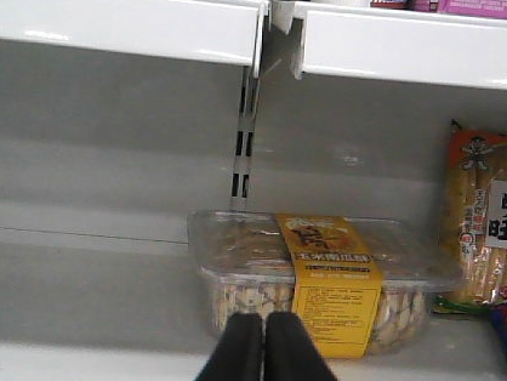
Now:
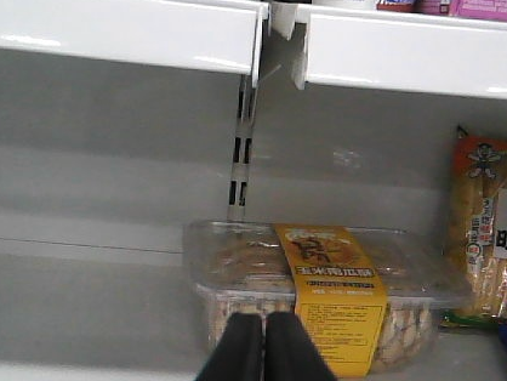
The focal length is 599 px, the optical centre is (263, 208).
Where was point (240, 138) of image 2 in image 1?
[242, 132]
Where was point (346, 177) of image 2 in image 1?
[344, 169]
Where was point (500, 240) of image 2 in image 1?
[492, 230]
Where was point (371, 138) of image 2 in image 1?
[369, 132]
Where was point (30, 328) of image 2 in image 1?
[42, 311]
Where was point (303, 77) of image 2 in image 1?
[301, 67]
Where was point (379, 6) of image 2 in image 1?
[372, 4]
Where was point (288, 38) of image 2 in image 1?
[286, 33]
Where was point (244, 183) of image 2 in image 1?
[246, 176]
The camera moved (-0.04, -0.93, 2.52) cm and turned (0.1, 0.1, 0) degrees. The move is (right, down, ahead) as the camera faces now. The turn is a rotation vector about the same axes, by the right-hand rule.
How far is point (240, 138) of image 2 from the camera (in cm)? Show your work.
Match in image 1: (242, 132)
Lens distortion: small
Corrected for the turn = (242, 132) rotated by (-0.1, -0.1, 0) degrees = (241, 133)
Shift in y = 133 - 138 = -5 px, too small to triangulate
Depth ≈ 65.5 cm
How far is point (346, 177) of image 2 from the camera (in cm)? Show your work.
Match in image 1: (344, 169)
Lens distortion: small
Corrected for the turn = (344, 169) rotated by (-0.1, -0.1, 0) degrees = (343, 170)
Shift in y = 170 - 177 = -7 px, too small to triangulate
Depth ≈ 67.4 cm
